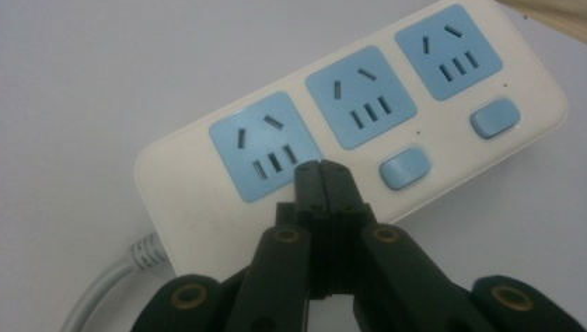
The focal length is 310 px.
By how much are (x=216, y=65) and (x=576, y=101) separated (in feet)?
0.59

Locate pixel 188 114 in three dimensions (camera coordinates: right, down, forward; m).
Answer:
(-0.052, -0.026, 0.149)

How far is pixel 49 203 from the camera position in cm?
14.1

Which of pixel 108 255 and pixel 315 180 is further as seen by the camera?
pixel 108 255

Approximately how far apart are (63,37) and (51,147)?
59mm

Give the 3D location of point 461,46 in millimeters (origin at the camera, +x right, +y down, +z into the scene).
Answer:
(69, -49, 124)

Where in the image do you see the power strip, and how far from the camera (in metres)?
[360,115], 0.118 metres

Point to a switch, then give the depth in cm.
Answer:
[404,166], 11.3 cm

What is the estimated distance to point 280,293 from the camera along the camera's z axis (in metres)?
0.05

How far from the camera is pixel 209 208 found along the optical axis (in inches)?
4.40

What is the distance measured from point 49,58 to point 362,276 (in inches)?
7.18

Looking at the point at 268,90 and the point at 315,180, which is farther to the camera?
the point at 268,90

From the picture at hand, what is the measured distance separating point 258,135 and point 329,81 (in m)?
0.04

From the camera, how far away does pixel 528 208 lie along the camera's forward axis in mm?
142

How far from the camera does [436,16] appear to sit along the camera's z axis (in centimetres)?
12.7

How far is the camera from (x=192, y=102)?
15.1 cm

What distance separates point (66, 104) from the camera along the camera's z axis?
149mm

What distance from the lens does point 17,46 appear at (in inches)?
6.10

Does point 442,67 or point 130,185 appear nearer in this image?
point 442,67
